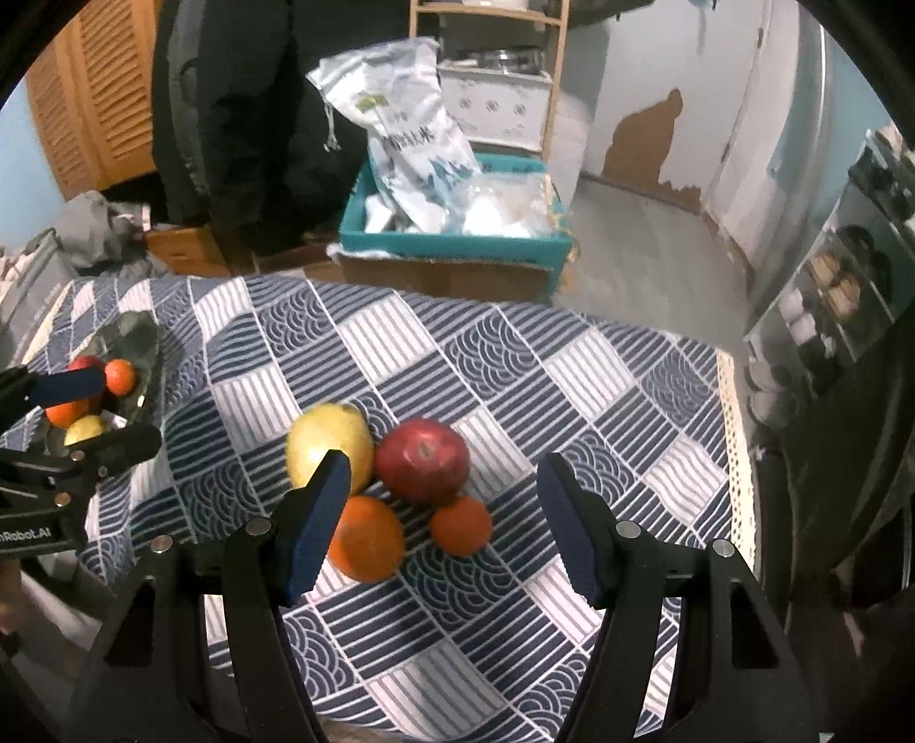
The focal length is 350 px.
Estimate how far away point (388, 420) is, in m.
0.316
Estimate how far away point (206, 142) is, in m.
0.407
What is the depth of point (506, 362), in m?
0.341
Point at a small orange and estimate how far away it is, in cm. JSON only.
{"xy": [366, 545], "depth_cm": 20.7}
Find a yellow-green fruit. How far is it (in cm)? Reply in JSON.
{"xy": [325, 427], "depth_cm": 24.4}
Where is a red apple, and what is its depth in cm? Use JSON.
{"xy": [421, 460], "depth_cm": 24.3}
